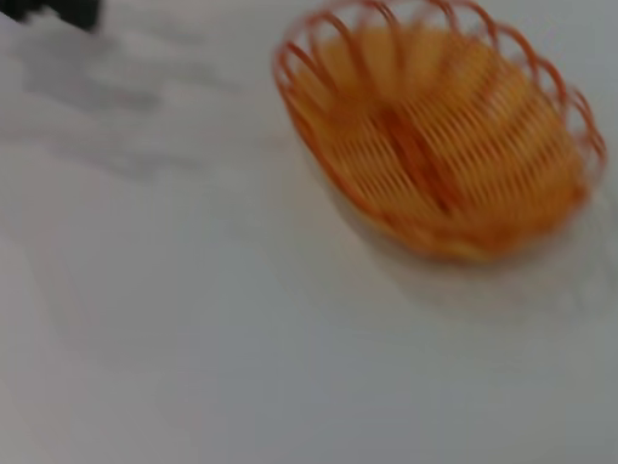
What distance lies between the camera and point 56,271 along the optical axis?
329mm

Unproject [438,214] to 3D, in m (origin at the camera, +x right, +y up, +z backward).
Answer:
(0.062, 0.008, -0.349)

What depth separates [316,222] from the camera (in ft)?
1.14

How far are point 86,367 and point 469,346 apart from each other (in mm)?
153

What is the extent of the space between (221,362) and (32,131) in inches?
7.09

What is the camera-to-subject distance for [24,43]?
449 mm

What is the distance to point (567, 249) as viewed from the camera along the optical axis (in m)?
0.33

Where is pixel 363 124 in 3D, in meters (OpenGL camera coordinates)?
(0.029, 0.058, -0.392)

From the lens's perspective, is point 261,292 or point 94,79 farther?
point 94,79

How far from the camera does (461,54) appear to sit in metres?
0.40

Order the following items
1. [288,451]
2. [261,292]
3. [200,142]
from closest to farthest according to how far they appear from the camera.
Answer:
[288,451], [261,292], [200,142]

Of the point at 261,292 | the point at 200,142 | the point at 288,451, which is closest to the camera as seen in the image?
the point at 288,451

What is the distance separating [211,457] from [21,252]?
0.448ft

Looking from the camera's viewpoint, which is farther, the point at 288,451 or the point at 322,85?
the point at 322,85

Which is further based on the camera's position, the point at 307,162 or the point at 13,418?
the point at 307,162

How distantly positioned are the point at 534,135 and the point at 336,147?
99 mm

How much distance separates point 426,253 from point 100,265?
14.6 centimetres

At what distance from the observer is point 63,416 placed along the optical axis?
28.2 centimetres

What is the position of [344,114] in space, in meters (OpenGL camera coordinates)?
(0.019, 0.063, -0.394)

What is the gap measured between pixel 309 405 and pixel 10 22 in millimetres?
323

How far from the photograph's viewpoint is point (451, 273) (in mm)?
323

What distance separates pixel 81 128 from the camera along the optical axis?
39.5 cm

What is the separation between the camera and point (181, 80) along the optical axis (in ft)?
1.39
